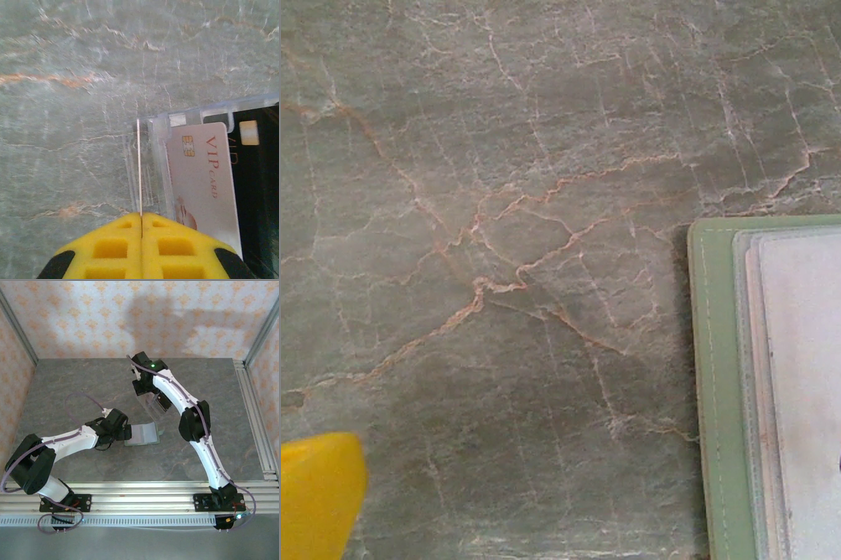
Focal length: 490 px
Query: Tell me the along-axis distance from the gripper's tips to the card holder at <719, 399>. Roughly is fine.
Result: About 41 millimetres
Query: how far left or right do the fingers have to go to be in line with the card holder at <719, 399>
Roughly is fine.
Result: Right: 34 millimetres
